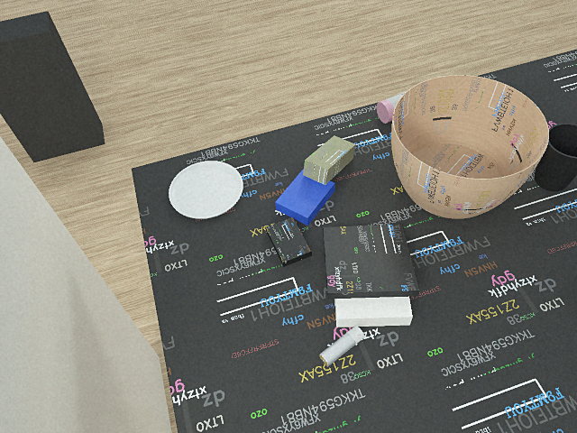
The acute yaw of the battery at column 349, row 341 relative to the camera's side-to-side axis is 38°.
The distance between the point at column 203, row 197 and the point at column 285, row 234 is 0.183 m.
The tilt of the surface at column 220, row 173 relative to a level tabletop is 1°.
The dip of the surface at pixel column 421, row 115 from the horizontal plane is 77°.
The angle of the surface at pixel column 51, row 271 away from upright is 0°.
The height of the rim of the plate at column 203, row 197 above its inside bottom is 0.007 m.
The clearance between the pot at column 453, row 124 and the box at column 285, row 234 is 0.192 m.
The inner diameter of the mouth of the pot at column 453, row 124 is 0.237 m.
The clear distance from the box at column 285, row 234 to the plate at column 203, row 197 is 0.080 m.
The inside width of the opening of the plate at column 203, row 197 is 0.131 m.
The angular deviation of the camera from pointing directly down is 37°.
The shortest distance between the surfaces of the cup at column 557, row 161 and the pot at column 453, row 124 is 0.020 m.
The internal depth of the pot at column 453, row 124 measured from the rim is 0.135 m.
